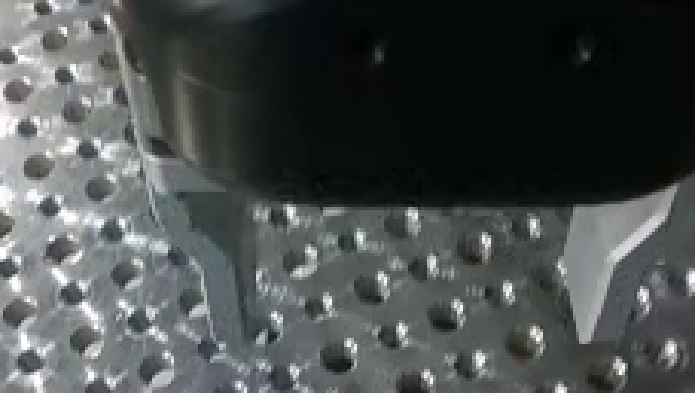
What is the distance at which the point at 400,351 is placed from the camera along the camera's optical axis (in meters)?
0.224

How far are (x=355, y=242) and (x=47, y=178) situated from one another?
0.290 feet

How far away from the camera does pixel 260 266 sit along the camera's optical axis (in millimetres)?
238

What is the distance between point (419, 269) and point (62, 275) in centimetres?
9.3

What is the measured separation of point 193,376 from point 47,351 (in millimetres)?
38

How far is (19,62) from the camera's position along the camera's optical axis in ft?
0.917

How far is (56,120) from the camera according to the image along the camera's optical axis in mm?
267

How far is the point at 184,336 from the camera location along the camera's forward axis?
230 mm

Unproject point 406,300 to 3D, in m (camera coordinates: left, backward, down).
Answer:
(-0.015, -0.231, 0.026)

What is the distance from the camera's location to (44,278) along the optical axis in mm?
241

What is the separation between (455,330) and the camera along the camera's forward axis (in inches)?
8.90

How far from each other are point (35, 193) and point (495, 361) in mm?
132

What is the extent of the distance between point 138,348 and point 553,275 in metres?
0.106

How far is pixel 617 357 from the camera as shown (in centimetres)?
22.0

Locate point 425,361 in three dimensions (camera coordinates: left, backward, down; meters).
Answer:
(-0.019, -0.222, 0.040)

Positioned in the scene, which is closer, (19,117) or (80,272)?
(80,272)

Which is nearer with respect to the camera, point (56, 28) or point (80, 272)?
point (80, 272)

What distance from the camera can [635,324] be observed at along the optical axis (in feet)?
0.733

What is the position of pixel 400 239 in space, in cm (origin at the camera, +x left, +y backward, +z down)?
(-1.4, -24.0, 1.1)
